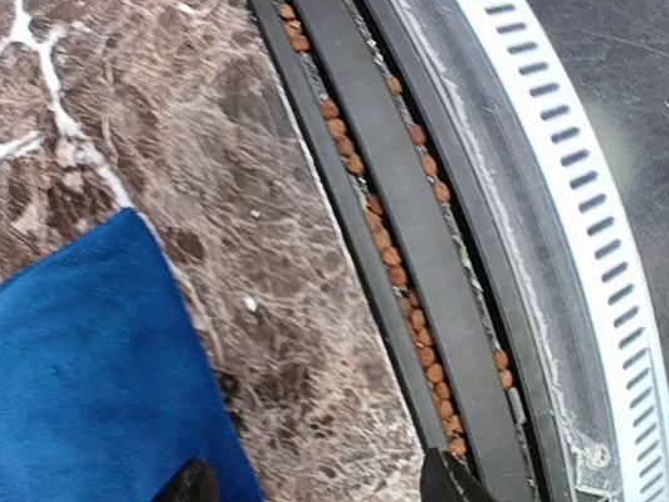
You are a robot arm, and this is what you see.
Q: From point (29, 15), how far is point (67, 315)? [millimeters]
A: 156 mm
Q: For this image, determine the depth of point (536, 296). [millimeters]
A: 162 mm
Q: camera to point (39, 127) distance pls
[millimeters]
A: 158 mm
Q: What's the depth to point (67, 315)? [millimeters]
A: 148 mm
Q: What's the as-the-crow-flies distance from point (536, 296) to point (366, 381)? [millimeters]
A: 76 mm
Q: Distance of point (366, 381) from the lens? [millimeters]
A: 161 mm
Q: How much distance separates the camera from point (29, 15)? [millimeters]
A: 160 mm
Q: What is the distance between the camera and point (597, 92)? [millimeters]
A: 171 mm
